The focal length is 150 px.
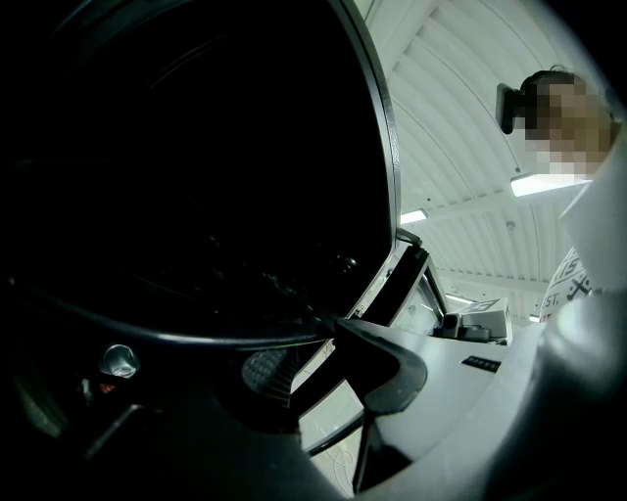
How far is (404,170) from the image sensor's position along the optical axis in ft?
5.999

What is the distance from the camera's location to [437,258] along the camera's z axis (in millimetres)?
2843

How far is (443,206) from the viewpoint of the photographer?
1.779m

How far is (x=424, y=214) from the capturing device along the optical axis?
1788 mm

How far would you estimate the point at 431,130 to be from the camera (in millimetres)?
1086

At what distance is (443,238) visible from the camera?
7.413 ft

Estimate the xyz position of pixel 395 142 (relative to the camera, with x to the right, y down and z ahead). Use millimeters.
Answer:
(74, -98, 107)

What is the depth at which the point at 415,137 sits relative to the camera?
4.233 feet

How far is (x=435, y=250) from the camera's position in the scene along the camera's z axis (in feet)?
8.847

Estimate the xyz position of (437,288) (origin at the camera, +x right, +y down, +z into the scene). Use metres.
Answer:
(0.259, 0.082, 0.254)

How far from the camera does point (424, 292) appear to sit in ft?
0.872
